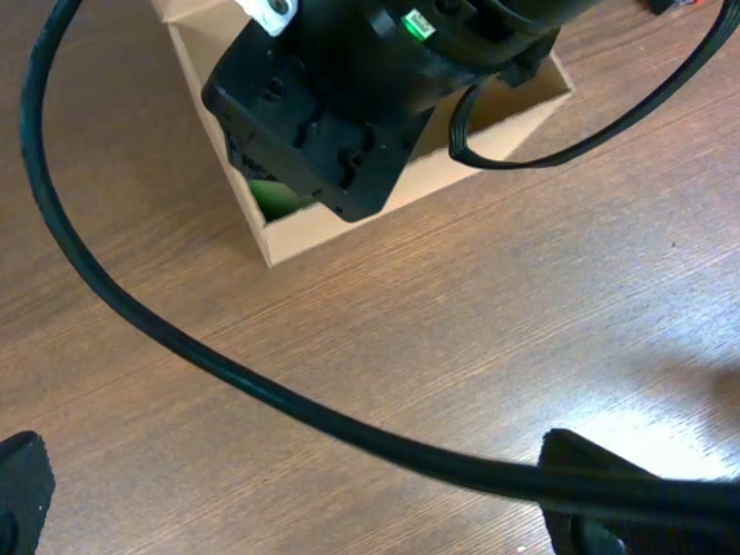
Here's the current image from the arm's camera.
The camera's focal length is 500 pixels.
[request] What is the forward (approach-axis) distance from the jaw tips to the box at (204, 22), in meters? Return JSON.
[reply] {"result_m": 0.257}
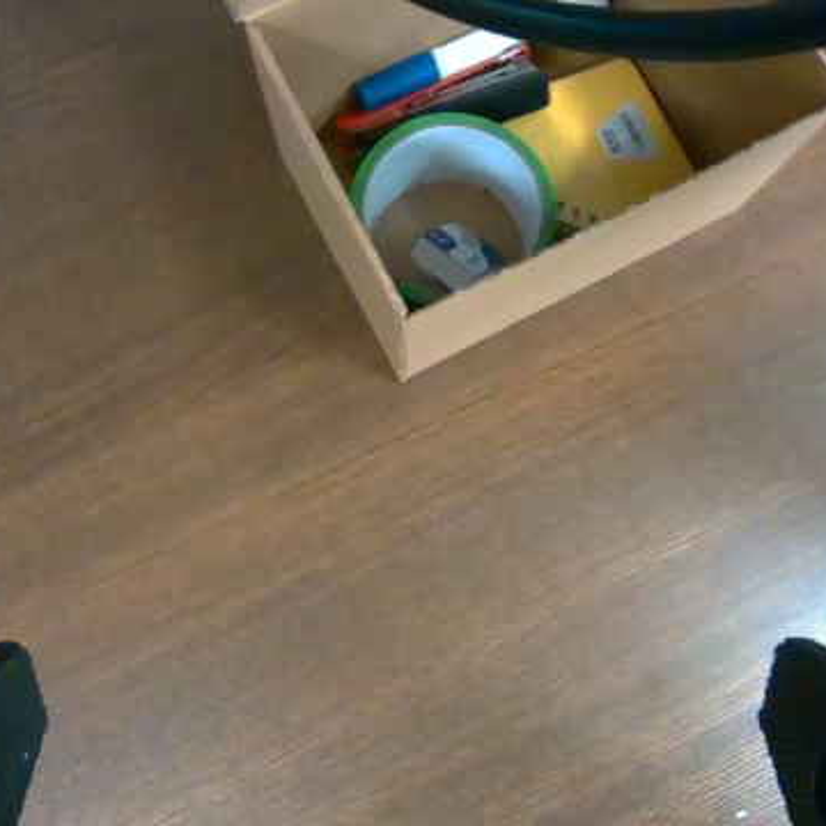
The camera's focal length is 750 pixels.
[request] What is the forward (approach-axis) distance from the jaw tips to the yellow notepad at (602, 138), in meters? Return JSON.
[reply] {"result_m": 0.312}
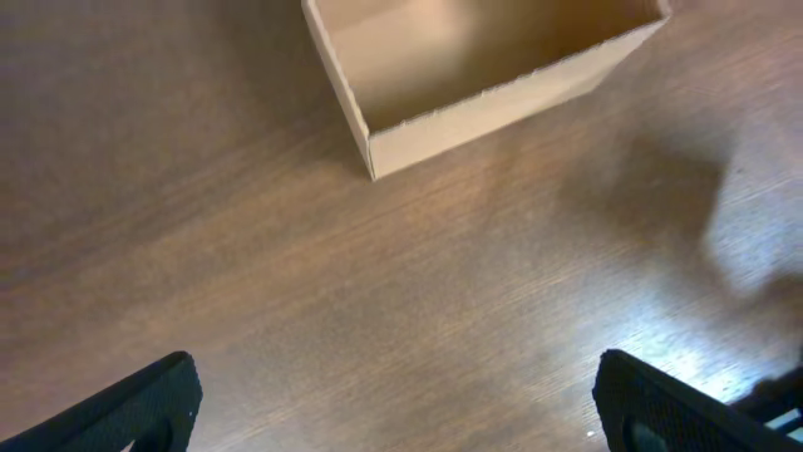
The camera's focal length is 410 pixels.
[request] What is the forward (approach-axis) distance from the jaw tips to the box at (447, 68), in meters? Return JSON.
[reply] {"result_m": 0.287}
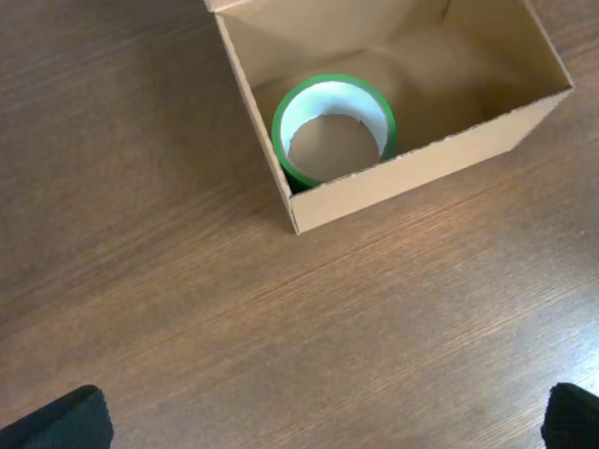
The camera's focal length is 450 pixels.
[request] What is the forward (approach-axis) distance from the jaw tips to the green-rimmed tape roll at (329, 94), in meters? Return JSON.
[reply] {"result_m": 0.286}
